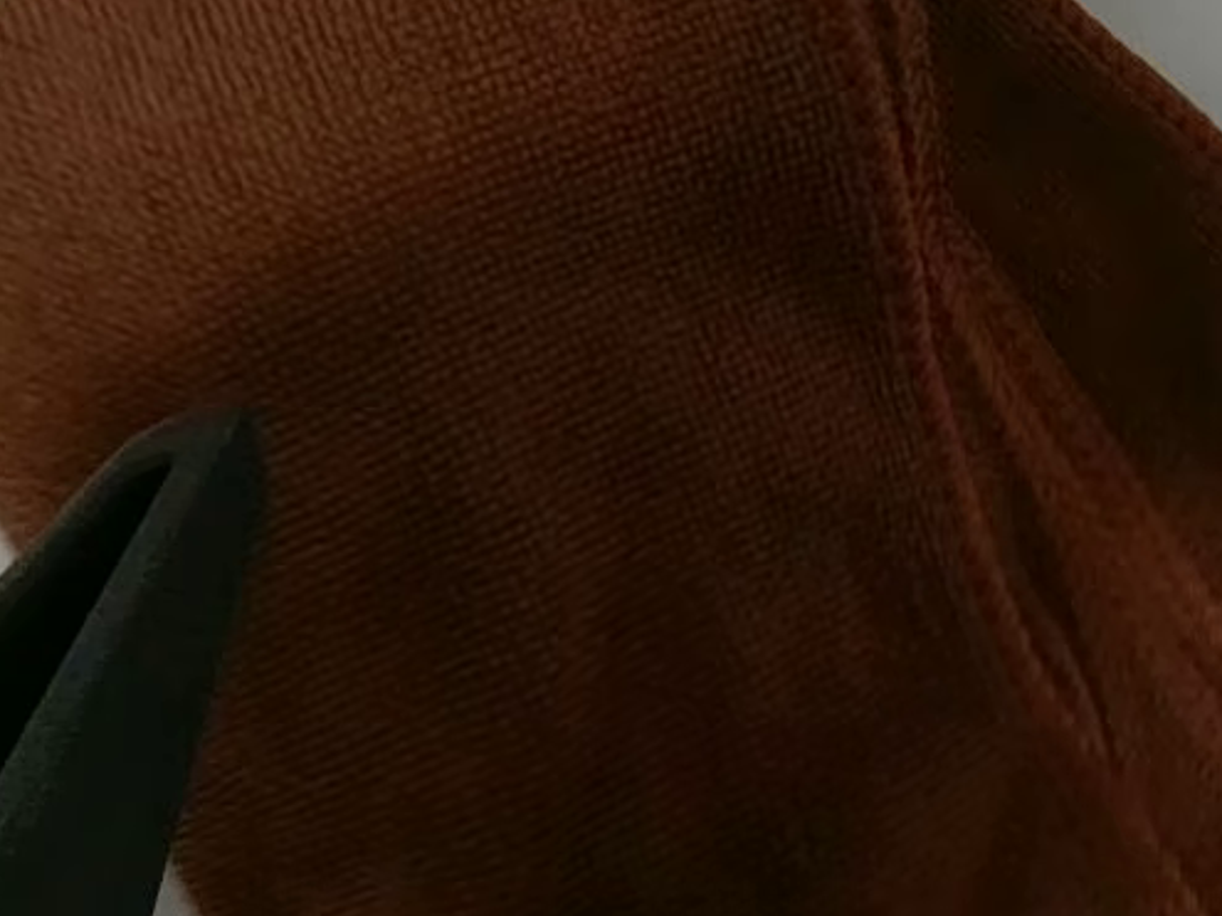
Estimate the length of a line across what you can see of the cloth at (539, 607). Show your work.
Physical size ≈ 13.1 cm
Edges: (188, 890), (1179, 94)
Size in the image = √((1179 - 188)² + (890 - 94)²) = 1271 px
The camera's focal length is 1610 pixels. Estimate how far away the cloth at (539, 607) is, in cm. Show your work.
Depth = focal length · physical size / size in the image = 1610 · 13.1 / 1271 = 16.6 cm
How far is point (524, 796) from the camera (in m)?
0.153
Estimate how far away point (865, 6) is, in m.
0.146
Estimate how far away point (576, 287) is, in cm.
14.8
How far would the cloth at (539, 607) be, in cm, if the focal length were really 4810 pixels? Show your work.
Depth = focal length · physical size / size in the image = 4810 · 13.1 / 1271 = 49.6 cm
